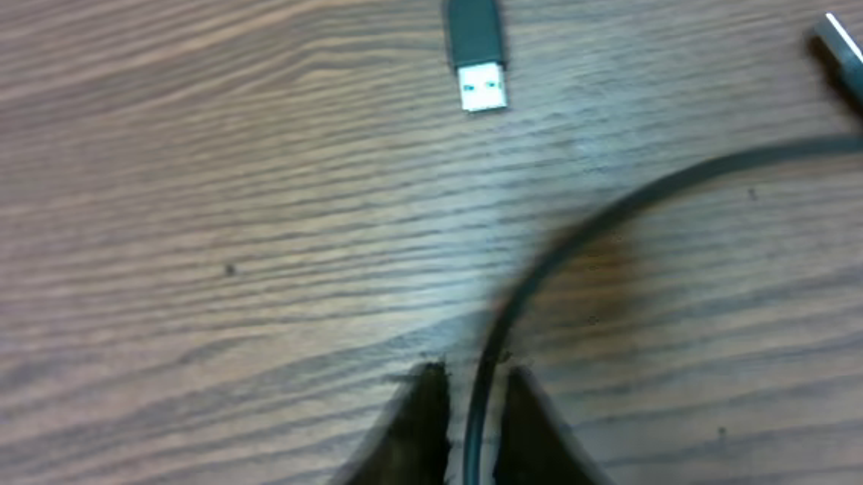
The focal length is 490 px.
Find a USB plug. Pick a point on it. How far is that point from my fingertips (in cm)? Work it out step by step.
Where the fingertips would meet: at (480, 390), depth ≈ 9.5 cm
USB plug: at (479, 31), depth ≈ 14.4 cm
Ahead = object depth - fingertip depth = 14.4 - 9.5 = 4.9 cm
Right of the fingertips ≈ -0.1 cm
Down from the fingertips ≈ -8.7 cm
Total distance = √(ahead² + right² + down²) = √(4.9² + (-0.1)² + (-8.7)²) = 10.0 cm
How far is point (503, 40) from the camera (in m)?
0.15
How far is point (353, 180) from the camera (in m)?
0.15
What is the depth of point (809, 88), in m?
0.13
